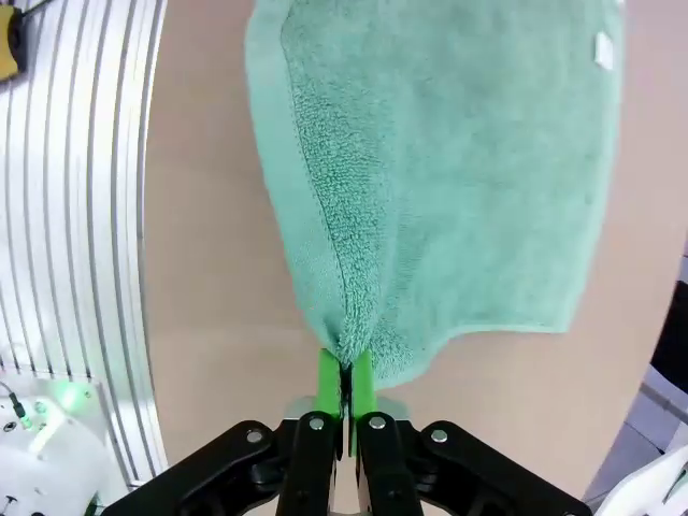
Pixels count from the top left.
Which is the closer of the two, the surface at (606, 339) or the surface at (43, 135)? surface at (43, 135)
Tell me the distance from the viewpoint to the surface at (129, 317). Answer in centimeters. 38.6
I want to know how far the surface at (211, 132) is from the surface at (419, 231). Answer in centimeters. 15.5
Give an estimate of the distance between the surface at (572, 248) and the surface at (129, 317). Answer in centimeters. 45.9
How much deeper does the surface at (572, 248) sit in the image than the surface at (419, 231), in centimeters? 4.4
What's the length of the vector from the surface at (606, 339) to the surface at (43, 135), in centimeters? 65.8
what depth is the surface at (561, 192) at
Answer in centimeters. 28.6
Give me the depth of the surface at (211, 132). Answer in centimeters. 22.8
